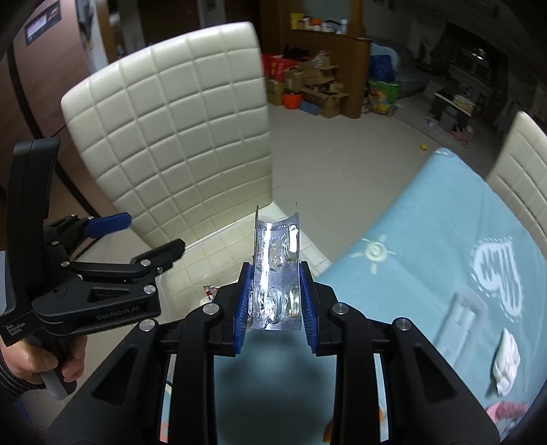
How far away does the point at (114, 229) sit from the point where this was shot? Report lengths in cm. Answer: Around 17.3 cm.
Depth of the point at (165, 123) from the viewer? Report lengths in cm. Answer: 32.4 cm from the camera.
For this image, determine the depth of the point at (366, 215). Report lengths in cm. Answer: Approximately 118.3 cm.
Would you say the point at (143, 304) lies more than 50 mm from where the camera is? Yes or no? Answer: yes
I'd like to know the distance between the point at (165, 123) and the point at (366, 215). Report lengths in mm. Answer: About 1157 mm apart.
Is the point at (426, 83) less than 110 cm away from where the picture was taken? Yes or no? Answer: no
